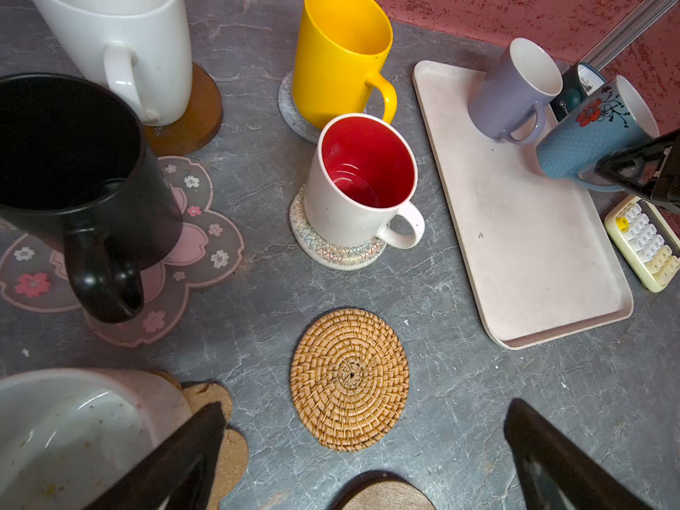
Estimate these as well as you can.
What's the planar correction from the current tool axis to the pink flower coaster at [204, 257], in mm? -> 133 millimeters left, then 25 millimeters down
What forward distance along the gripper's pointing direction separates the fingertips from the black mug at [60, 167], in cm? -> 14.1 centimeters
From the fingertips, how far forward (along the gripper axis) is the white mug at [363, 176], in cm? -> 24.0 centimeters
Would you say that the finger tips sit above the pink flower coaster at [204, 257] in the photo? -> no
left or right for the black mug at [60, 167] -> left
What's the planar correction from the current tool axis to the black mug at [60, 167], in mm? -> 206 millimeters left, then 49 millimeters up
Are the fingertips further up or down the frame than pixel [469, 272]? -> down
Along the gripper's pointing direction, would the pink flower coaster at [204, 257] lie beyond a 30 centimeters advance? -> no
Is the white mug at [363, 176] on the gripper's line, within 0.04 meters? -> yes
